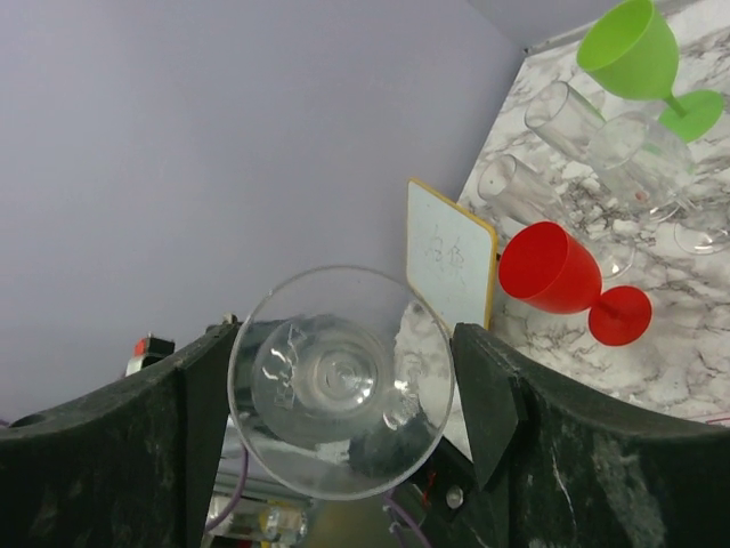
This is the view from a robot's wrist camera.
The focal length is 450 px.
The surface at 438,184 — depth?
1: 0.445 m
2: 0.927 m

2

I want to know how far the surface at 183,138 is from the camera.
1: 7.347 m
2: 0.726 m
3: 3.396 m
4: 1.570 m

2

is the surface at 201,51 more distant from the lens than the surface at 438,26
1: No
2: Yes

1

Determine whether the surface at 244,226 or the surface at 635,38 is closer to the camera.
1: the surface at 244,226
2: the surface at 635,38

2

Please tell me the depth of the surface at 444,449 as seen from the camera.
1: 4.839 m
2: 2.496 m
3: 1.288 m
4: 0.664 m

4

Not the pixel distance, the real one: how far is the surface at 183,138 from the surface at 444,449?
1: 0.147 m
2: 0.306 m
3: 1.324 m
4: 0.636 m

4

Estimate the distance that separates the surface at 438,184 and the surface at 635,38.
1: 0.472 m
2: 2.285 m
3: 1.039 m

1

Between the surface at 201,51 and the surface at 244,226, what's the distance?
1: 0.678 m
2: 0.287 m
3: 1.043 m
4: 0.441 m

2

